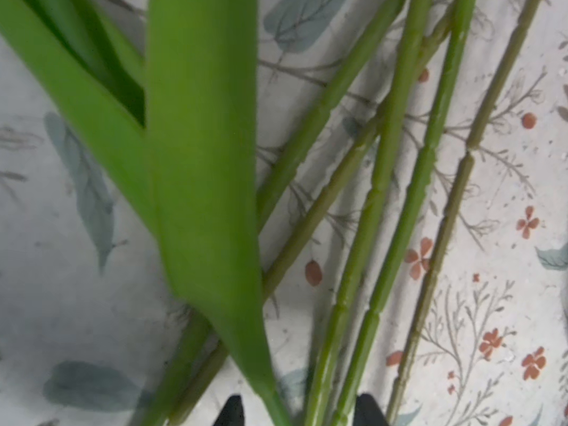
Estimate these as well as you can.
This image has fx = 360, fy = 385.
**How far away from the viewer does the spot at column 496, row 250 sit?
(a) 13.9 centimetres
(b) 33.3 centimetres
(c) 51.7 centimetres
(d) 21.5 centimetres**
a

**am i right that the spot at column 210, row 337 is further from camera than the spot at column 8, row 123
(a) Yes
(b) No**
a

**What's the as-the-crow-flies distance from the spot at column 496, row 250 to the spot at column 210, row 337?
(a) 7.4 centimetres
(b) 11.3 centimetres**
b

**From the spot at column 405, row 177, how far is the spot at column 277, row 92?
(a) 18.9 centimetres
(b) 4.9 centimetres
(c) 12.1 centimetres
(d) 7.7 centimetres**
b

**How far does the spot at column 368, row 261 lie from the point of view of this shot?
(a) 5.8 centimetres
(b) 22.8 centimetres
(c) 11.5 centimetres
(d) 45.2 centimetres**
c

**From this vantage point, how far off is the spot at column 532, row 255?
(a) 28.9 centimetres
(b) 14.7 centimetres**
b

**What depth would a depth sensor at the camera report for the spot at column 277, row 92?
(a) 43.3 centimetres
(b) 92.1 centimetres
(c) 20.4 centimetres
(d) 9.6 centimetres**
d

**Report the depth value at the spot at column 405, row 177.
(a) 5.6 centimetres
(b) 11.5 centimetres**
b

